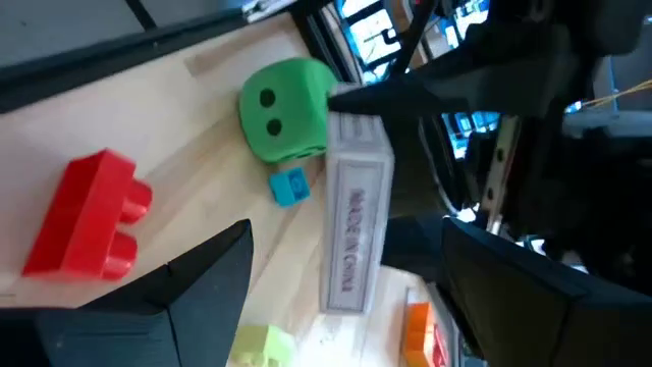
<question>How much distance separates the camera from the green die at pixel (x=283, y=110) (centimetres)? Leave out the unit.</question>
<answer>28.8</answer>
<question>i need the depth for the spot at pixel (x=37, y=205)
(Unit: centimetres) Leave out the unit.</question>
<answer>16.6</answer>
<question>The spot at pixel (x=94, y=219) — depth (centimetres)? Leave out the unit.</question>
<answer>15.7</answer>
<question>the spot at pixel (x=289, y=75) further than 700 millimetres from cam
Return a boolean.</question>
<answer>false</answer>
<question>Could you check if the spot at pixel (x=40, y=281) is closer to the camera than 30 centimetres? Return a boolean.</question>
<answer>true</answer>
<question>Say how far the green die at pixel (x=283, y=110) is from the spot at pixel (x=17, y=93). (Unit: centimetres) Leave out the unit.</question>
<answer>17.1</answer>
